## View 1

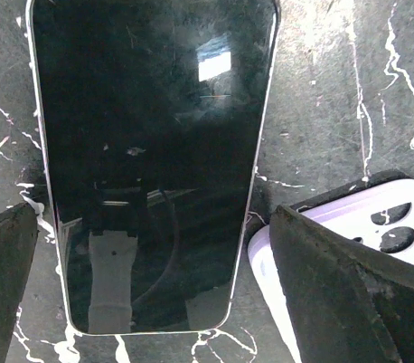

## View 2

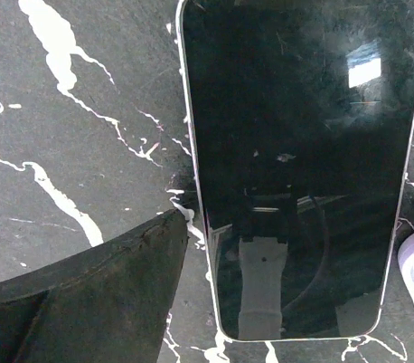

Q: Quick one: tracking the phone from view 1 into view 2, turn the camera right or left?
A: right
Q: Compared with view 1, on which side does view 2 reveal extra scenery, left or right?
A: left
